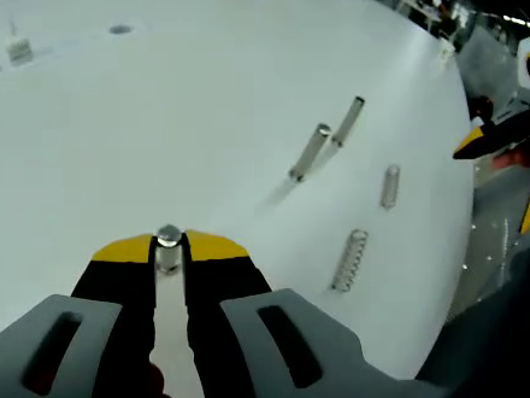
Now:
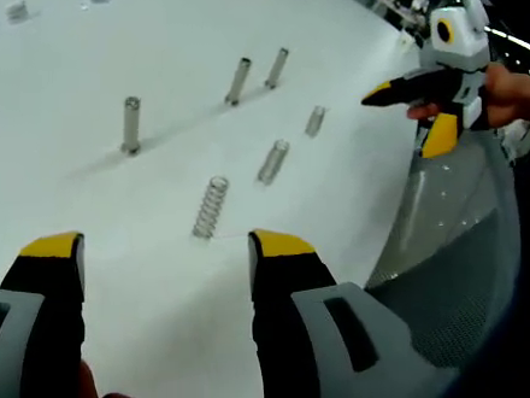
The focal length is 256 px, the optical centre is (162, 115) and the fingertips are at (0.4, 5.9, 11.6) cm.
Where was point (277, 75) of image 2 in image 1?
[347, 130]
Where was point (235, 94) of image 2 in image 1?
[303, 167]
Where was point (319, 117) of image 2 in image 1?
[395, 179]
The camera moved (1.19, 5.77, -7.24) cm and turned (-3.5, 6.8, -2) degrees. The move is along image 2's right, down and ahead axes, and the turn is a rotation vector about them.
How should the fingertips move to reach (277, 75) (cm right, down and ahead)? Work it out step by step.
Match in image 1: (347, 130)
Lens distortion: too large to triangulate
Depth ≈ 30.2 cm
Right of the camera ≈ 14.8 cm
Down from the camera ≈ -5.1 cm
From the fingertips = (right, down, depth) - fingertips = (14.8, -5.1, 30.2) - (0.4, 5.9, 11.6) = (14.4, -11.0, 18.6) cm
Between the fingers? no
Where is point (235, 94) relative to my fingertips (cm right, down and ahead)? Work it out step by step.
Match in image 1: (303, 167)
Lens distortion: too large to triangulate
Depth ≈ 27.3 cm
Right of the camera ≈ 8.0 cm
Down from the camera ≈ -2.3 cm
From the fingertips = (right, down, depth) - fingertips = (8.0, -2.3, 27.3) - (0.4, 5.9, 11.6) = (7.6, -8.2, 15.7) cm
Between the fingers? no
